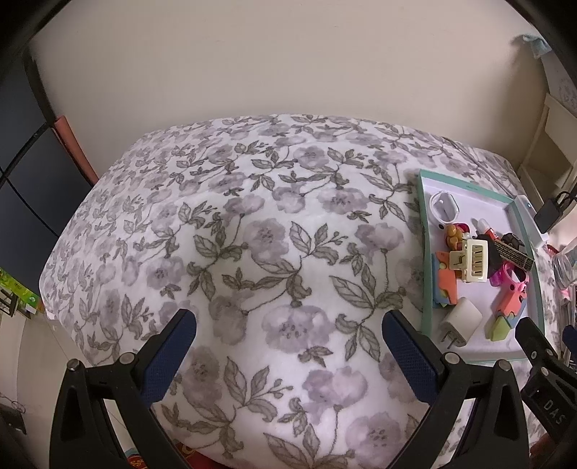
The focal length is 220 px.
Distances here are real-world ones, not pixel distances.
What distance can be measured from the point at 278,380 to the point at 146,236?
0.319 meters

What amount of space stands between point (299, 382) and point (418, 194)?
1.019ft

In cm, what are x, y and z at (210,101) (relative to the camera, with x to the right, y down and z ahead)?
(-23.3, -44.4, 53.6)

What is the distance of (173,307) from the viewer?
10.24 inches

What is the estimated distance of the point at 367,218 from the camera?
11.76 inches

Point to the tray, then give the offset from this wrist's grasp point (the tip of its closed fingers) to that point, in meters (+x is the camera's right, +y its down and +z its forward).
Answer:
(426,267), offset (0.169, -0.012, 0.102)

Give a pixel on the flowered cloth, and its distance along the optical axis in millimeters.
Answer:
(252, 234), 308 millimeters

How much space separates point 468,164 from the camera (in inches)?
13.46

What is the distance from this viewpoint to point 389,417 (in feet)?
0.529

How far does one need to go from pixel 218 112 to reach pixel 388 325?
2.292ft

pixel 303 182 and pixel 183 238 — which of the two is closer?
pixel 183 238

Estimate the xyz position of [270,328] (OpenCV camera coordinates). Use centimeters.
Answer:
(-1.9, 8.9, 23.5)

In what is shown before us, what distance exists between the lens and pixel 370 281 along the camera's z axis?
24.9cm

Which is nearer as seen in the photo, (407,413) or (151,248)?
(407,413)

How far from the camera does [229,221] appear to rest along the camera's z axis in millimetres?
327

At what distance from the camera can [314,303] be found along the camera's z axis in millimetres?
244

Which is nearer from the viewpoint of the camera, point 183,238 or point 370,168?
point 183,238

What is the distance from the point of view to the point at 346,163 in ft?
1.206

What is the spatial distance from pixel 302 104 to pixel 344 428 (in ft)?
2.102
